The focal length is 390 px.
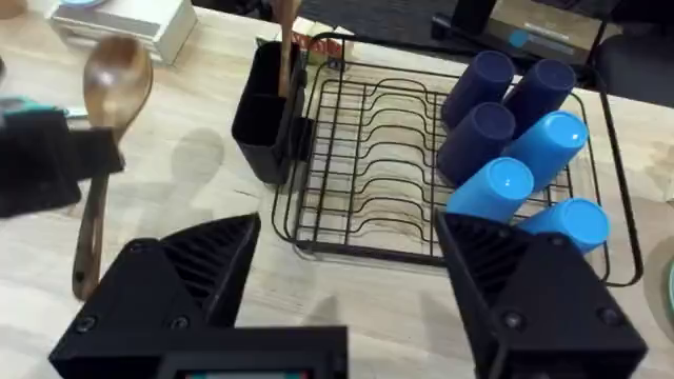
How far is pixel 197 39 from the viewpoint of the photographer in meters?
0.64

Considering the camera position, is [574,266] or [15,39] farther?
[15,39]

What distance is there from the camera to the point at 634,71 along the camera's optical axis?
117.0 cm

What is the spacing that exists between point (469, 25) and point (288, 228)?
5.012ft

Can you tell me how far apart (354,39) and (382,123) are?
0.420 feet

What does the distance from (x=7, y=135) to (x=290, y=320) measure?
0.33 metres

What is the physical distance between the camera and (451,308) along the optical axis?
0.47 meters

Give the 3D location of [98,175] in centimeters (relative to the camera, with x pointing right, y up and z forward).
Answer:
(-18.0, 0.6, 28.3)

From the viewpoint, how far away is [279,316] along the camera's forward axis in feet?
1.51

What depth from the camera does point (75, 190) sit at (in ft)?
0.84

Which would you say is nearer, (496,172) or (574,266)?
(574,266)

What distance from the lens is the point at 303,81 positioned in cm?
49.3

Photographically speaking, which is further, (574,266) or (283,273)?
(283,273)

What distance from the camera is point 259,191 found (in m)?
0.53

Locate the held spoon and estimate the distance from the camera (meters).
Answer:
[111,90], 0.357 meters

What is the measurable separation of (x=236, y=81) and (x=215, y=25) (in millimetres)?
129

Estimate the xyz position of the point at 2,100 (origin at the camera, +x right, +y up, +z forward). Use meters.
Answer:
(-0.502, 0.123, 0.569)

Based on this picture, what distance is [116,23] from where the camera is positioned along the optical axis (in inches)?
23.36
